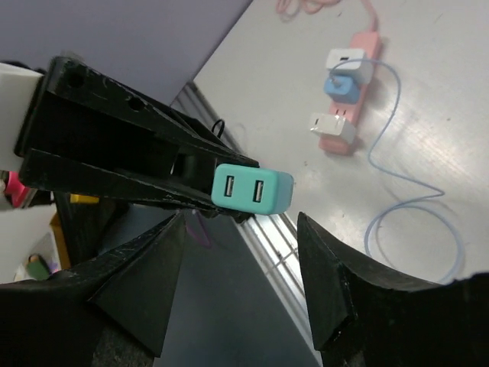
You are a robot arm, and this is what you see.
In a pixel editor, which arrow, left or right, would you hold to drag a marker placed on the white adapter over to the block located at [252, 189]? Left.
If the block located at [252, 189] is ranked as less distant from the camera than the white adapter, is that ranking wrong or correct? Correct.
Reading the scene left to right like a line of text, which comes first, the white adapter or the block located at [252, 189]? The block.
Moving straight at a fixed speed, which of the white adapter or the block located at [252, 189] would take the camera fewer seconds to touch? The block.
Treating the picture as a map oriented with south at the top, which is further south: the white adapter or the block located at [252, 189]? The white adapter.
